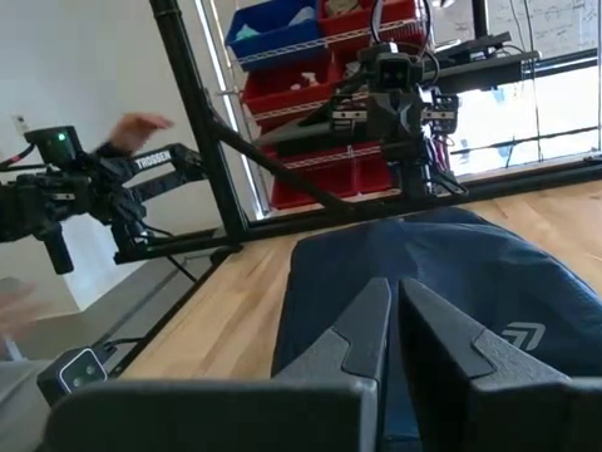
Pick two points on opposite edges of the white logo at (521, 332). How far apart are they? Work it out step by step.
Real span ≈ 2.0 cm
Endpoints: (508, 325), (539, 341)
Span in pixels = √((539 − 508)² + (341 − 325)²) = 35 px
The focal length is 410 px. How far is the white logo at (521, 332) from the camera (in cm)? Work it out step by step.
Depth = focal length × real span / span in pixels = 410 × 2.0 / 35 = 23.4 cm
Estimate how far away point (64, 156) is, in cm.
71.5
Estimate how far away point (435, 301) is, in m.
0.087
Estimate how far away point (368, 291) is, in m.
0.093
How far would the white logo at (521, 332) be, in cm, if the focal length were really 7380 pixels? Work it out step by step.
Depth = focal length × real span / span in pixels = 7380 × 2.0 / 35 = 421.7 cm
